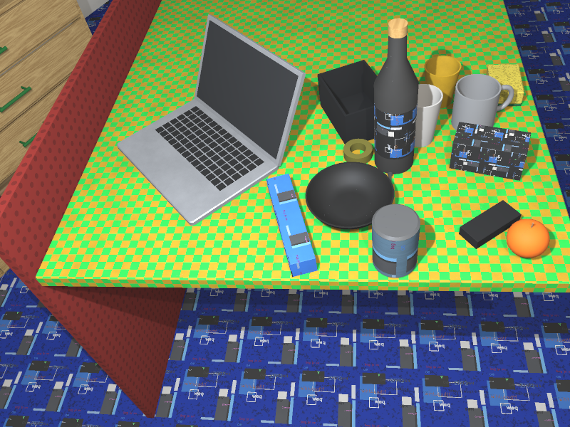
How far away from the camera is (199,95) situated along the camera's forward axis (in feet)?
4.110

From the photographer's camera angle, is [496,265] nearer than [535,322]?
Yes

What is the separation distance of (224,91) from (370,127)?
1.070 feet

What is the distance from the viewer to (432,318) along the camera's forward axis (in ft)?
5.324

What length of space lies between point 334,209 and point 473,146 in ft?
0.903

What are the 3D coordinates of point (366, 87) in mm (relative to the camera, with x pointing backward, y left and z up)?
(-1195, -180, 278)

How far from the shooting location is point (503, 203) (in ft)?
3.107

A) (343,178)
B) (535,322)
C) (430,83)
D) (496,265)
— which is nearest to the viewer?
(496,265)

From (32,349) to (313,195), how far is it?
1217 mm

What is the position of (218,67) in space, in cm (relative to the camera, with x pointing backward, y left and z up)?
(-117.9, 14.5, 31.8)

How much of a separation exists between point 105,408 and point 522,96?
137.2 centimetres

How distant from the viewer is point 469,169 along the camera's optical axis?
102.6cm

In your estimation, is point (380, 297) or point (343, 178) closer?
point (343, 178)

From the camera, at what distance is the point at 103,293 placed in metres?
1.259

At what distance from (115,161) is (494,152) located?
30.45 inches

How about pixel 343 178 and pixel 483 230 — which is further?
pixel 343 178

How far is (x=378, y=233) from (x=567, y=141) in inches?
59.44

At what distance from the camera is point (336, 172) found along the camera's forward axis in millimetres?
1041

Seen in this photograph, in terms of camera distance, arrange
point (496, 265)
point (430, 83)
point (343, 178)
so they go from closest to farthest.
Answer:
point (496, 265) → point (343, 178) → point (430, 83)

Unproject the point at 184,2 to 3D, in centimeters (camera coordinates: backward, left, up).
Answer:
(-160.1, 29.7, 62.3)

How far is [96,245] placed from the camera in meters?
1.037

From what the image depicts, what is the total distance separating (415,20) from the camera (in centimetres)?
138.3

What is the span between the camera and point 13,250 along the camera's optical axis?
945 millimetres
